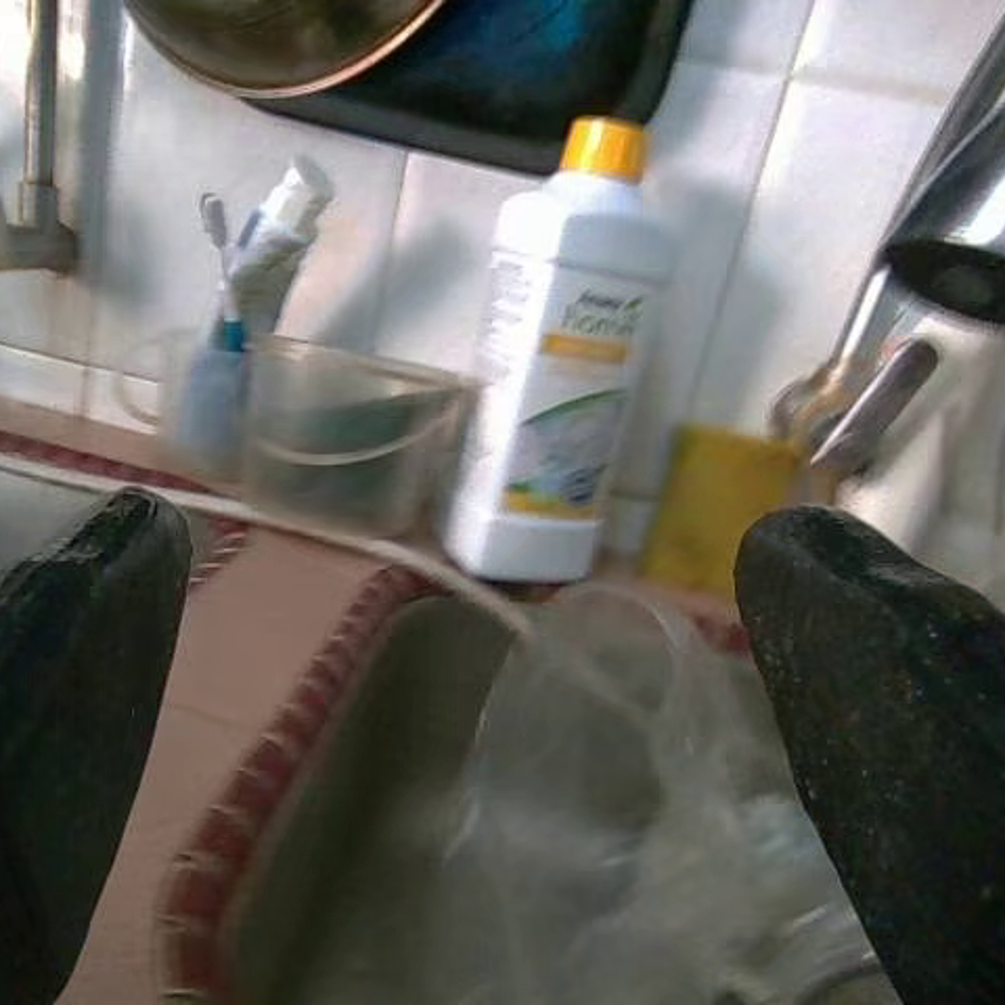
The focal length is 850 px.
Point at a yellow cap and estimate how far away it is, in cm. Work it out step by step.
Pixel: (608, 147)
Opposite edges: (569, 141), (643, 153)
Span in the image = √((643 − 569)² + (153 − 141)²) = 75 px
Physical span ≈ 3.5 cm
Depth = focal length × physical span / span in the image = 850 × 3.5 / 75 = 39.7 cm
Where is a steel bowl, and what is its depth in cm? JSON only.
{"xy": [250, 47], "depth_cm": 42.7}
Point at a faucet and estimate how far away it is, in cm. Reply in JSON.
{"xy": [970, 246], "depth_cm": 22.9}
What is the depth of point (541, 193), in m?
0.40
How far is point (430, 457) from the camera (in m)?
0.43
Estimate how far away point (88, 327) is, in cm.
55.3
